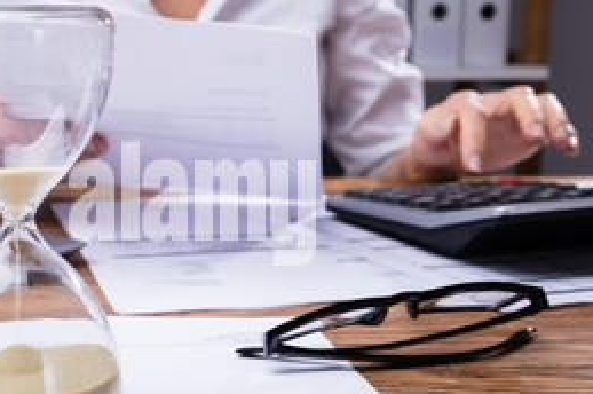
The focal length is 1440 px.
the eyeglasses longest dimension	0.13 m.
